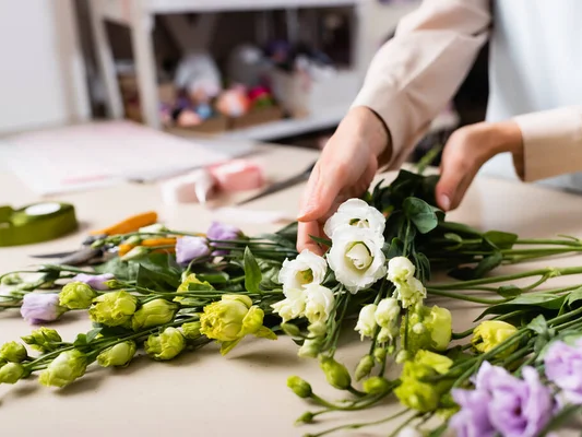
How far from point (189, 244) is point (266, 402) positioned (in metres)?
0.18

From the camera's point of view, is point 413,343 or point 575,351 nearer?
point 575,351

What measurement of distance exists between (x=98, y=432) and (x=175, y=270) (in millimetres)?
169

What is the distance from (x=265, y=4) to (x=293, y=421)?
1184mm

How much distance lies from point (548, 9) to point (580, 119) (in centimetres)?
21

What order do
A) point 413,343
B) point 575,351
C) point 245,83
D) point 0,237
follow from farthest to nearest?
point 245,83, point 0,237, point 413,343, point 575,351

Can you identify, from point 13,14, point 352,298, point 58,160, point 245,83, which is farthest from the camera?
point 245,83

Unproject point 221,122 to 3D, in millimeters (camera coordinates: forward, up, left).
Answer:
(1427, 224, 164)

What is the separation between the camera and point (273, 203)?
0.82m

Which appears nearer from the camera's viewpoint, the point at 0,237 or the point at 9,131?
the point at 0,237

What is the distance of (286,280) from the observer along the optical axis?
43 centimetres

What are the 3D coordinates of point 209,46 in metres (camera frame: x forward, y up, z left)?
(1.73, 0.49, 0.23)

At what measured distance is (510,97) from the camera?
0.90 m

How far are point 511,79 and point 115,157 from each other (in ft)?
2.17

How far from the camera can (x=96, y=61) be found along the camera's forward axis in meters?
1.52

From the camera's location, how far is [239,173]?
88cm

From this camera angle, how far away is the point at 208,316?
409 millimetres

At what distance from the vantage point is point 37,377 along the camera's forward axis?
1.44ft

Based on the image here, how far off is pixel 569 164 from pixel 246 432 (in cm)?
53

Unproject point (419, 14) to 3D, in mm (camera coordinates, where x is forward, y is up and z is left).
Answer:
(797, 267, -169)

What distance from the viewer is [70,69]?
1.44 meters

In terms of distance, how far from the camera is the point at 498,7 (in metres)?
0.86

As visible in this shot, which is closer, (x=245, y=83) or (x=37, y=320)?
(x=37, y=320)
